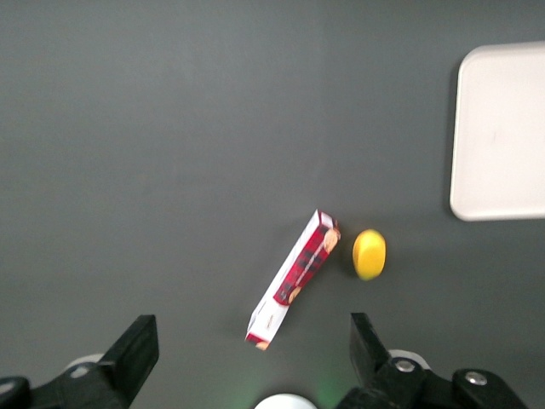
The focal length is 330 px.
### Do you think the point at (336, 229) or the point at (437, 329) is closer to the camera?
the point at (336, 229)

### What's the range from the camera to the point at (484, 31) (centimetres)? No need to be exact.
50 cm

### Quick one: depth of the point at (514, 134) (centimetres)? No need to be exact.
53 cm

### need distance the point at (437, 329) to the point at (227, 254)
Report lengths in centimetres. No need to be exact.
42 cm

### What's the z-distance of the point at (144, 306) from the camera (centimetres)? No need to be exact.
63 cm

### How far does the camera sit from the point at (227, 254) (centimetres)? No need to be exact.
60 cm

